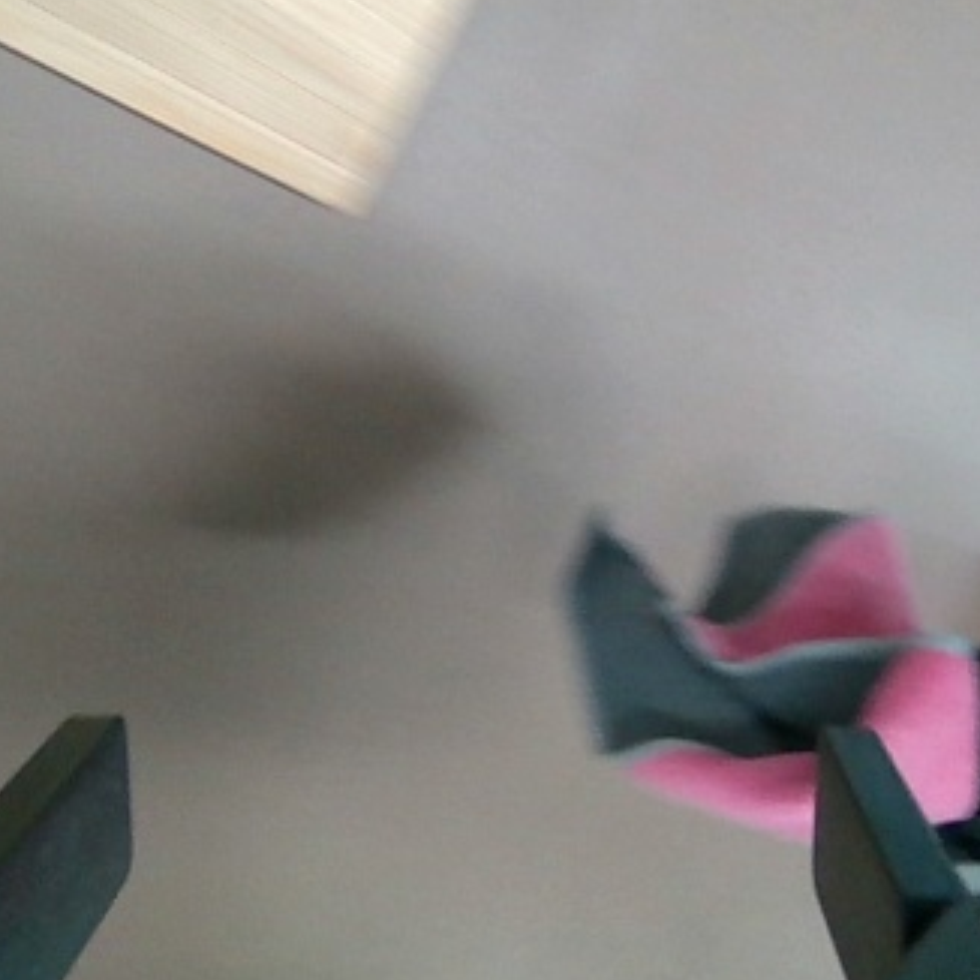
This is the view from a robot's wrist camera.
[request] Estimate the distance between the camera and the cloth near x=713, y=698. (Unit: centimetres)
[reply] 32.8 cm
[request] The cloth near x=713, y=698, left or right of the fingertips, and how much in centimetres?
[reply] right by 5.7 cm
